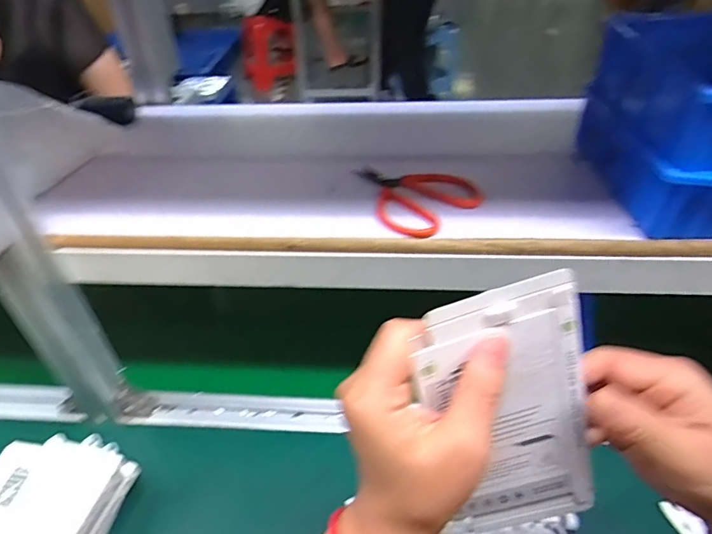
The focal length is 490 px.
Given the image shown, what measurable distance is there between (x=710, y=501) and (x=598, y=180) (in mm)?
299

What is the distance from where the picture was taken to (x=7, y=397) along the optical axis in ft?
1.84

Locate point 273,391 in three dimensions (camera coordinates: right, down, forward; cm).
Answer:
(-10.2, 15.2, 58.9)

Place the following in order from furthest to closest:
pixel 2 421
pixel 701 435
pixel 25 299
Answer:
1. pixel 2 421
2. pixel 25 299
3. pixel 701 435

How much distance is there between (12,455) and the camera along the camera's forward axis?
1.334 ft

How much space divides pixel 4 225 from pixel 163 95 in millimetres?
350

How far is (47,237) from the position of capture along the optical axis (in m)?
0.42

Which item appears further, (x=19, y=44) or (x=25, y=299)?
(x=19, y=44)

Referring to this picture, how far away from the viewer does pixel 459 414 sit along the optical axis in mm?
236

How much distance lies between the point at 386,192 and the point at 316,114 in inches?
9.37

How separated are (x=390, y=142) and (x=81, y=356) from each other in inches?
17.81

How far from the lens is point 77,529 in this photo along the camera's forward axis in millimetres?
383

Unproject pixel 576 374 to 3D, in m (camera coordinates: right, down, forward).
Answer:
(0.118, 0.058, 0.270)

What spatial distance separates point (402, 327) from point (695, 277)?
0.31 metres

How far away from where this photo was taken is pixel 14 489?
15.23 inches

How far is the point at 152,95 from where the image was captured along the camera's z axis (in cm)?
64.2

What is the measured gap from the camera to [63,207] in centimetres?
44.9

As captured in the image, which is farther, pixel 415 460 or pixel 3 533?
pixel 3 533

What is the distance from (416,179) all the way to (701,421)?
296 millimetres

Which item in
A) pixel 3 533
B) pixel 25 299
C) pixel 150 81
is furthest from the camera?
pixel 150 81

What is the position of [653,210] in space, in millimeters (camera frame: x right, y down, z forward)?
(254, -49, 433)

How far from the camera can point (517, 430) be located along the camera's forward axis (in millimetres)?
281

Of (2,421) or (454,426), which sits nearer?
(454,426)
